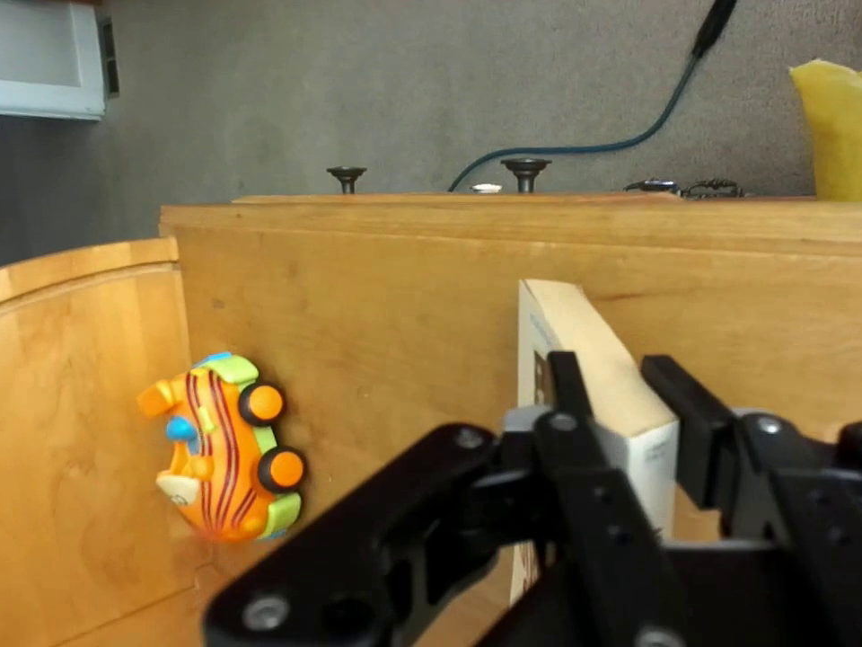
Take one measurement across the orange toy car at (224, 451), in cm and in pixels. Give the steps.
True size ≈ 11.2 cm
Endpoints: (196, 367), (253, 539)
Apparent size = √((253 - 196)² + (539 - 367)²) = 181 px
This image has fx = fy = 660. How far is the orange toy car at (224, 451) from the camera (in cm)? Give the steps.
Depth = focal length × true size / apparent size = 660 × 11.2 / 181 = 40.8 cm
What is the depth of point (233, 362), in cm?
42.5
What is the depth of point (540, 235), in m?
0.263
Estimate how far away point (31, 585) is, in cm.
45.6
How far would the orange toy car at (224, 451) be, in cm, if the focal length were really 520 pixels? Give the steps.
Depth = focal length × true size / apparent size = 520 × 11.2 / 181 = 32.2 cm
